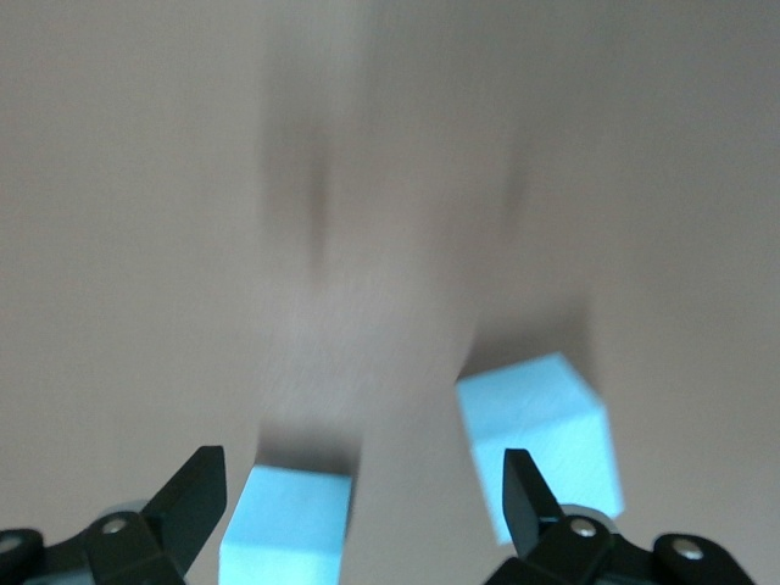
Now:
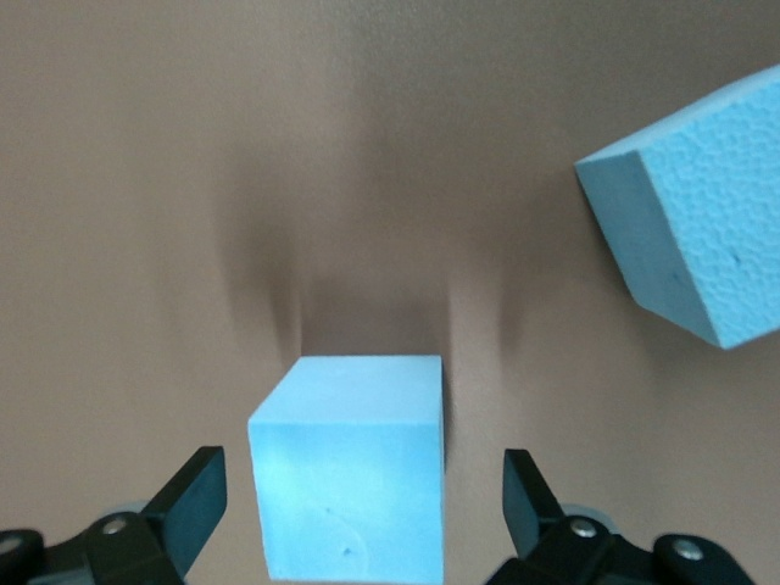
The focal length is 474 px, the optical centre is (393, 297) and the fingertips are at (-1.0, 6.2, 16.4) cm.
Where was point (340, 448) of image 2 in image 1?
[277, 565]
